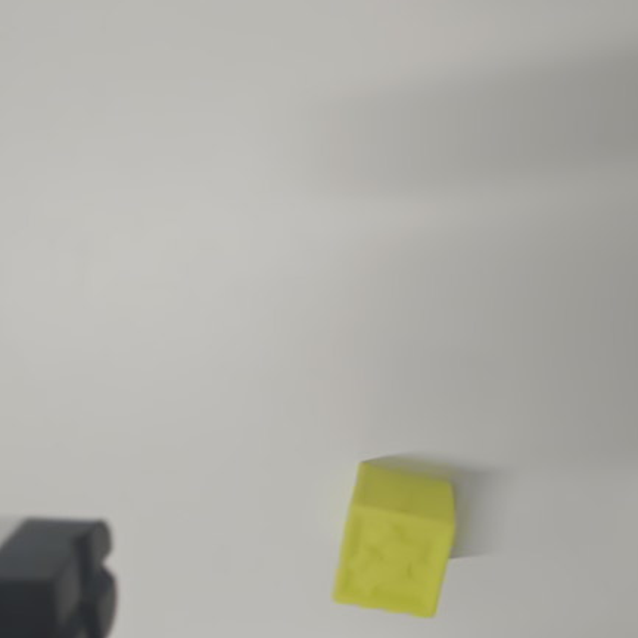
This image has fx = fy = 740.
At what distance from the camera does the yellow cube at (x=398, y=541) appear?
Roughly 376 mm.

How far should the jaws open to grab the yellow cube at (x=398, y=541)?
It measures about 56 mm.

